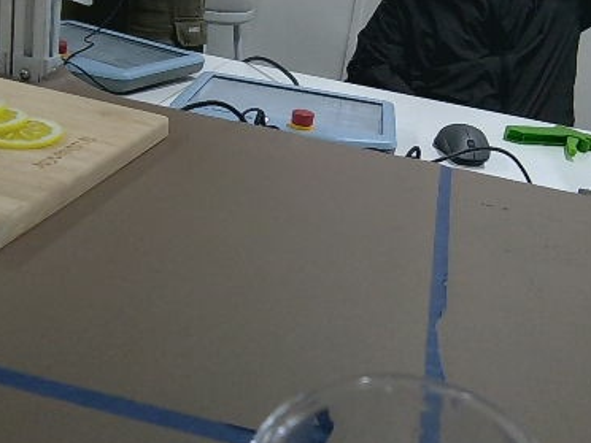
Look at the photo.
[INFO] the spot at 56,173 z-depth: 46.5 cm.
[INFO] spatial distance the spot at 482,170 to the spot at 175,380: 74.9 cm.
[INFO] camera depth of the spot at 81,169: 47.9 cm.
